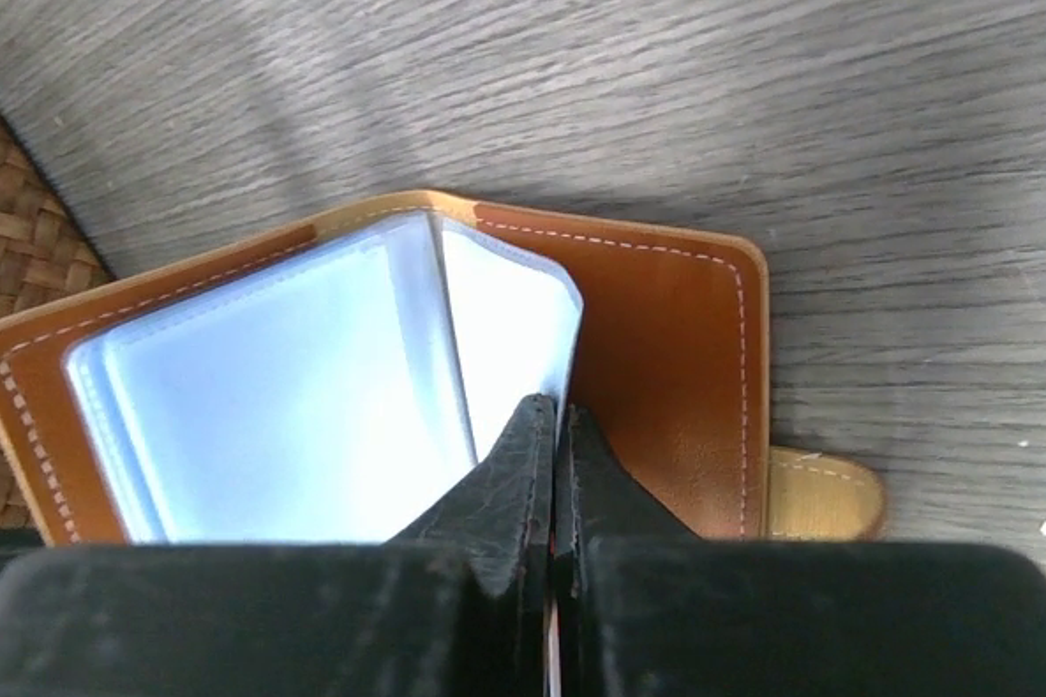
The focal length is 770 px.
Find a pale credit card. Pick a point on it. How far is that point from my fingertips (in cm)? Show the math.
Where the fingertips would meet: pixel (556, 421), depth ≈ 14.9 cm
Pale credit card: pixel (279, 385), depth ≈ 13.9 cm
Ahead = object depth - fingertip depth = 13.9 - 14.9 = -1.0 cm
Right of the fingertips ≈ -5.1 cm
Down from the fingertips ≈ -0.7 cm
Distance = sqrt(ahead^2 + right^2 + down^2) = sqrt((-1.0)^2 + (-5.1)^2 + (-0.7)^2) = 5.2 cm
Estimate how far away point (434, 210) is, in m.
0.15
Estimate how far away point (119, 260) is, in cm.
24.9
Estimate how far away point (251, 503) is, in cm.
13.9
